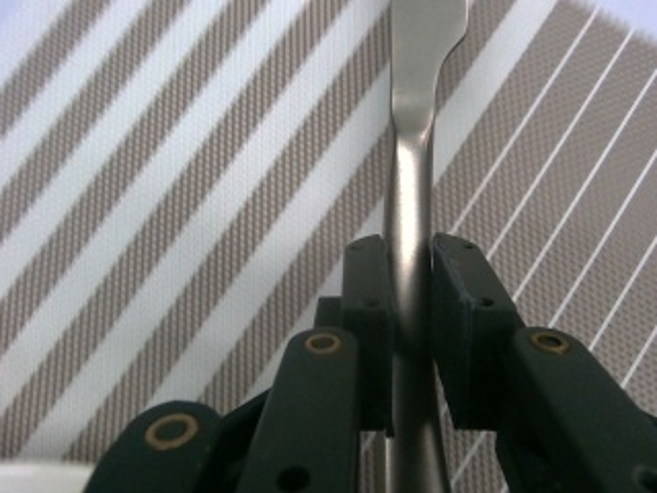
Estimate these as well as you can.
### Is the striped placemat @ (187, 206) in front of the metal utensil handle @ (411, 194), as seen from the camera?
No.

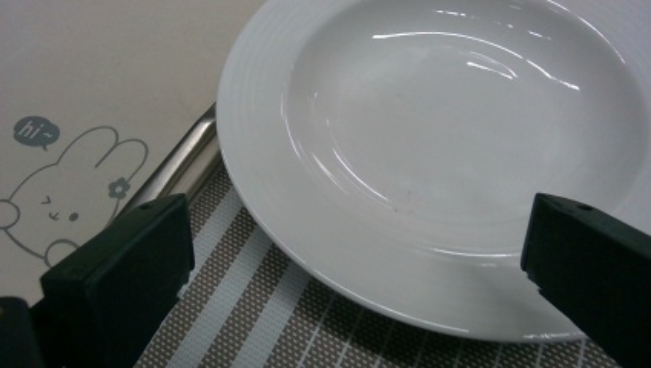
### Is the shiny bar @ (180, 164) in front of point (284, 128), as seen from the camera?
No.

